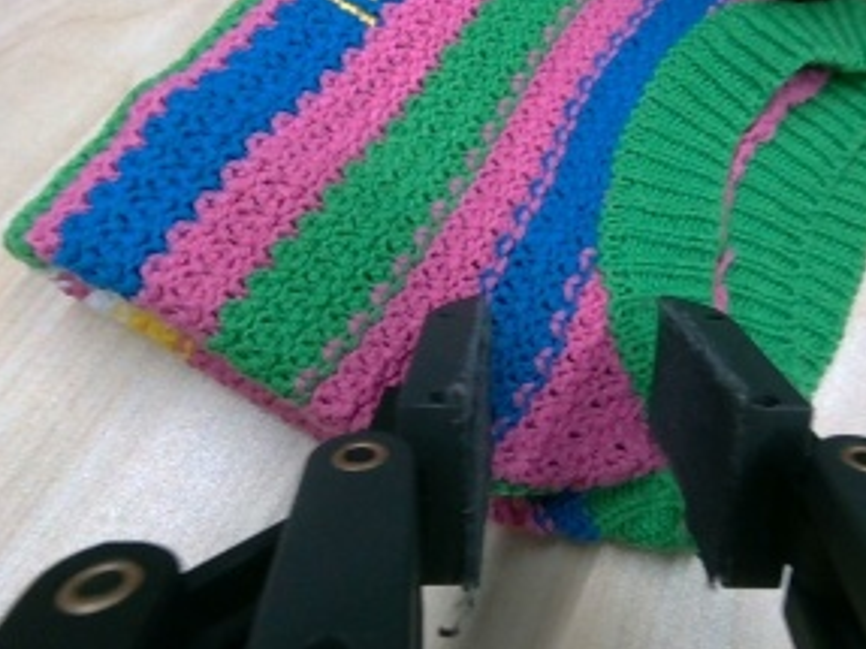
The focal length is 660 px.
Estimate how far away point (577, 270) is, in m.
0.112
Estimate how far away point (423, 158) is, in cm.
12.7
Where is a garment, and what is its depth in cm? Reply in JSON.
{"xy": [541, 128], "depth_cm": 13.3}
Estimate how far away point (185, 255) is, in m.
0.108
